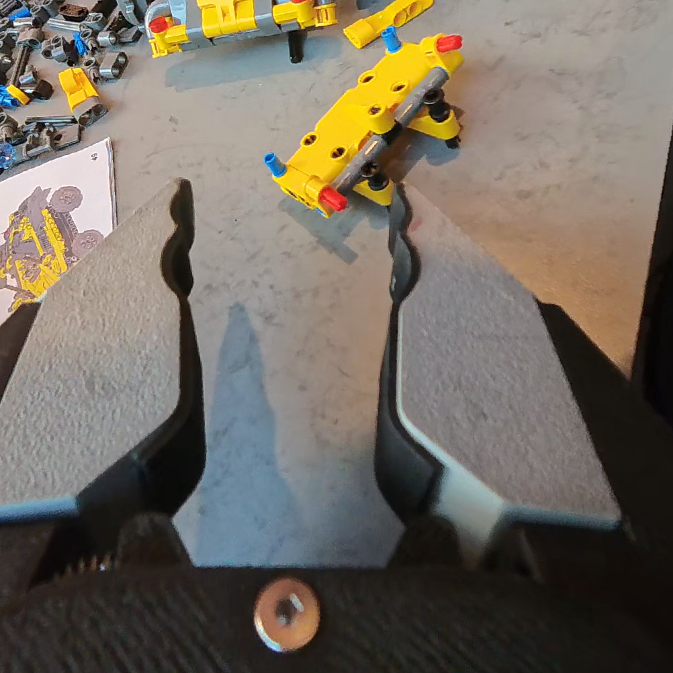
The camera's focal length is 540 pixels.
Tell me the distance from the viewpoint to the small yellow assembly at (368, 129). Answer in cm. 17.6 centimeters
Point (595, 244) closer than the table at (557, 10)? yes
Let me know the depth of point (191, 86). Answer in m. 0.232 meters
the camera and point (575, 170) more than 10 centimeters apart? yes
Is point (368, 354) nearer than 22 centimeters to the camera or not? yes
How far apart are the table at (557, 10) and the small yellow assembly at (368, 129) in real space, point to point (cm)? 9.8 centimeters
